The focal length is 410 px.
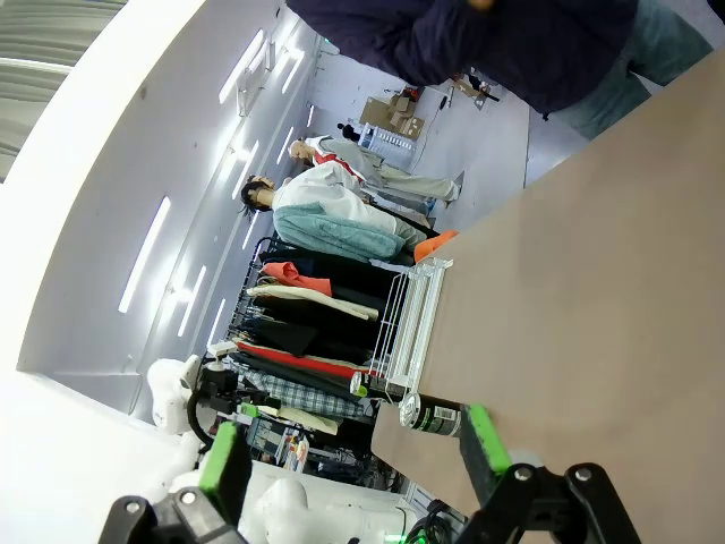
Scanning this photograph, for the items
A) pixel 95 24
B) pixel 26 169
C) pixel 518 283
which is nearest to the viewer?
pixel 518 283

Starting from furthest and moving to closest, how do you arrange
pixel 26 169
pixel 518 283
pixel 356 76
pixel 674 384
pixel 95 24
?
pixel 356 76
pixel 95 24
pixel 26 169
pixel 518 283
pixel 674 384

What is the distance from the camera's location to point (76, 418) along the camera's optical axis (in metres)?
1.56

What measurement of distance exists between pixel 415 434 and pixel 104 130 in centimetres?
238.3

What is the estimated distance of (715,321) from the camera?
277 millimetres

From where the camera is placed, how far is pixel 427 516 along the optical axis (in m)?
0.91

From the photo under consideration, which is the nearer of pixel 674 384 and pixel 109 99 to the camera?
pixel 674 384

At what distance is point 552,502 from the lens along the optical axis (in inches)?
3.33

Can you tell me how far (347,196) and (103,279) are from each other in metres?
1.83

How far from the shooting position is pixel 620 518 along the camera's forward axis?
71 millimetres

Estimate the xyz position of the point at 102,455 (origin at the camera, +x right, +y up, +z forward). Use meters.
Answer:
(-1.133, -0.760, 1.413)

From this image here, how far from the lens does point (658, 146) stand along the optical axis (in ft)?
1.32

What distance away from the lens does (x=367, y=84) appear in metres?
5.36

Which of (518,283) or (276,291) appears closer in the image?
(518,283)

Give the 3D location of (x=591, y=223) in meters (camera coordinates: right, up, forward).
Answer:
(0.322, 0.079, 0.513)

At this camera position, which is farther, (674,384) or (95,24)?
(95,24)

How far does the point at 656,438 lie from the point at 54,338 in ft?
9.43

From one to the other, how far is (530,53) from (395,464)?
2.968 ft

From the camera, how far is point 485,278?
79.7cm

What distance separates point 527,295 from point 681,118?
0.37m

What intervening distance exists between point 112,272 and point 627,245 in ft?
10.07

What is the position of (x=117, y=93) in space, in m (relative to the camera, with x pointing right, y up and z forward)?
(-1.522, 1.154, 2.030)

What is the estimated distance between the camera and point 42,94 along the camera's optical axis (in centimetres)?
181.1
